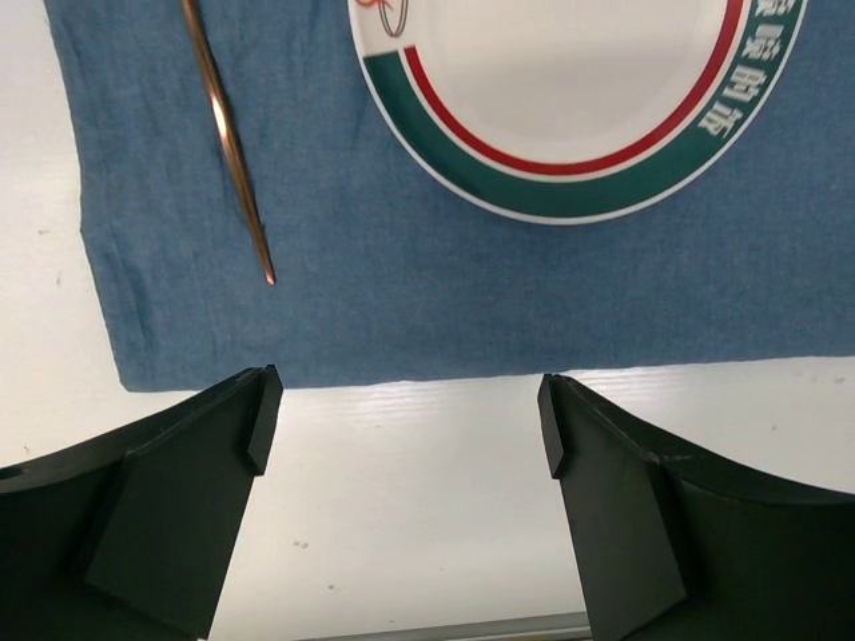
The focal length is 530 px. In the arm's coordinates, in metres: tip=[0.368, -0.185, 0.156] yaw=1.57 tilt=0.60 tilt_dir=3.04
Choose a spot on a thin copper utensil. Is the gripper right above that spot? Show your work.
Thin copper utensil: at (230, 140)
Going straight down, the gripper lands at: (400, 283)
Error right in the picture ~ -0.081 m
Error up in the picture ~ 0.072 m
Picture right, in the arm's axes = (cos(yaw), sin(yaw)) = (cos(1.57), sin(1.57)) = (0.001, 1.000)
Picture up, in the arm's axes = (-sin(yaw), cos(yaw)) = (-1.000, 0.001)
Move = error right * picture right + error up * picture up = -0.081 * (0.001, 1.000) + 0.072 * (-1.000, 0.001) = (-0.072, -0.081) m
Target = tip + move = (0.368, -0.185) + (-0.072, -0.081) = (0.296, -0.266) m
Distance to move = sqrt((-0.072)**2 + (-0.081)**2) = 0.108 m
Lined up (within 0.02 m)? 0.108 >= 0.02, so no
